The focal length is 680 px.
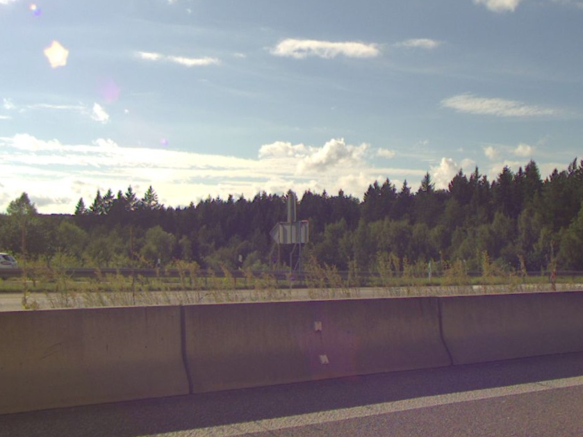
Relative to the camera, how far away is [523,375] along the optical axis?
7.73m

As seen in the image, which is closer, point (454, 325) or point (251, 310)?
point (251, 310)

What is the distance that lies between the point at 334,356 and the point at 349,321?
0.47 meters

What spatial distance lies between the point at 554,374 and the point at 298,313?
295 cm

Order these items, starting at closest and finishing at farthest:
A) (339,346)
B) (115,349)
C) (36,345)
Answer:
(36,345) → (115,349) → (339,346)

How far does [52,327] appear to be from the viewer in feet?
19.7

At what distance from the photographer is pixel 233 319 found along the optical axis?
7041 millimetres

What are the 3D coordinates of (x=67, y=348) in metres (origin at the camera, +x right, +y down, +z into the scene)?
(-2.03, 1.12, 6.03)

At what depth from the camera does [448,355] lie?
8.43 meters

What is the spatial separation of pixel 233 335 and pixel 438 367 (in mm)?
2542

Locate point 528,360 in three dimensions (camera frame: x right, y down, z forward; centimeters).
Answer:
(292, 169, 863)

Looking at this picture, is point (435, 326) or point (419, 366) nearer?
point (419, 366)

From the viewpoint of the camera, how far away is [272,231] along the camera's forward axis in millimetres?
33497

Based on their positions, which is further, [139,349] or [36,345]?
[139,349]

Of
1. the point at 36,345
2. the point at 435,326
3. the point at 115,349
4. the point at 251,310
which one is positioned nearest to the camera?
the point at 36,345

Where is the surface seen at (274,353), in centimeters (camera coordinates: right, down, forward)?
(-19, 138, 726)

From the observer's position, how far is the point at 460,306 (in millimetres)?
8865

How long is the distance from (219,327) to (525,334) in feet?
15.1

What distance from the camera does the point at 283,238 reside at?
3270 centimetres

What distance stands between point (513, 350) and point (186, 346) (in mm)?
4635

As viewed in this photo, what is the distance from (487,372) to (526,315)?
2.01 metres

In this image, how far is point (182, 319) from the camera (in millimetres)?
6758

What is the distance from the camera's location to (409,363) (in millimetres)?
8064
